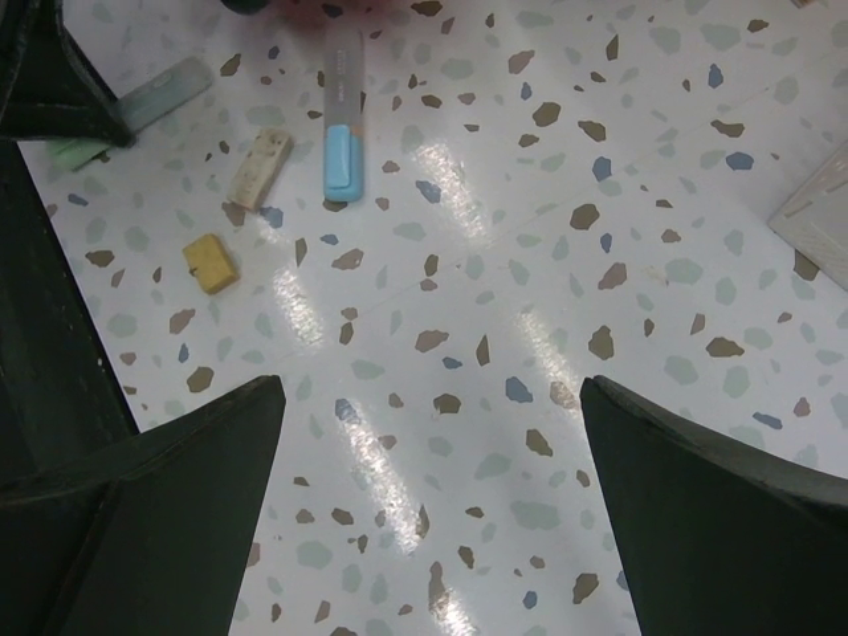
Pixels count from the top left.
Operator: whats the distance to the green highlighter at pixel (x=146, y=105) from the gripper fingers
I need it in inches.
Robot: 12.9
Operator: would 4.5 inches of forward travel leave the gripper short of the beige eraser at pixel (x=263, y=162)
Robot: Yep
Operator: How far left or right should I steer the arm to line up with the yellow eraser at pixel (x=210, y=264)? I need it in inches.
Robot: left: 5.5
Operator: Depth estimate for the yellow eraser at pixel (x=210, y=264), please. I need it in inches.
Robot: 12.7
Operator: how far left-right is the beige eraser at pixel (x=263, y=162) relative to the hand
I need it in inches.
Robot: left: 4.2
